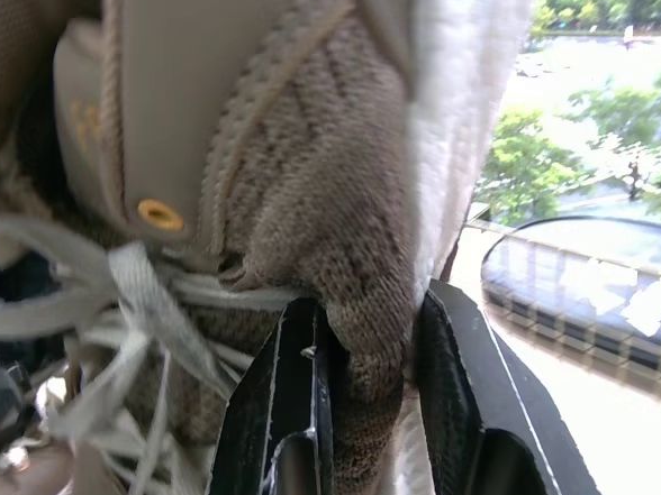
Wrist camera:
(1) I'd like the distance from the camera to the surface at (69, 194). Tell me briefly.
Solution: The depth is 95 mm.
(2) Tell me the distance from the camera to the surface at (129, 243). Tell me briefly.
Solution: 90 mm, roughly.
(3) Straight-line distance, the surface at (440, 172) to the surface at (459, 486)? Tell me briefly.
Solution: roughly 49 mm
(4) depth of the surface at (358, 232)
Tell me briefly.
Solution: It's about 67 mm away.
